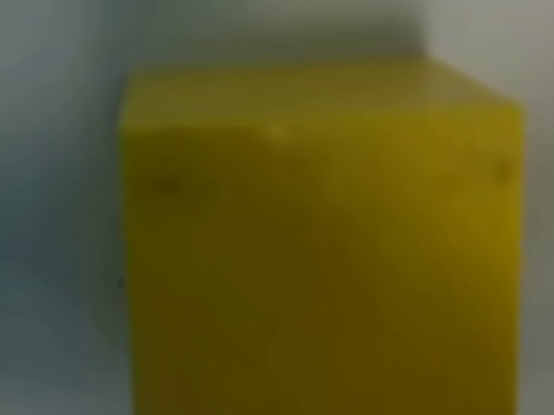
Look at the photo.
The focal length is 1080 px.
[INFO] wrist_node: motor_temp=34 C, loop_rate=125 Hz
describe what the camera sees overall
A yellow box-shaped object fills much of the view, with its top and front faces visible and its lower part cut off by the frame. The background is a plain, blurry grey, and the whole image is dim and out of focus.
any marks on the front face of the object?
Yes, there are small dark smudges near its upper left and upper right corners.
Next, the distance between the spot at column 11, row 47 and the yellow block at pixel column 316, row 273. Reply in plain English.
They're about 55 millimeters apart.
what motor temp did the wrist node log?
34 C
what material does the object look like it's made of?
Possibly painted wood or plastic; too blurry to be sure
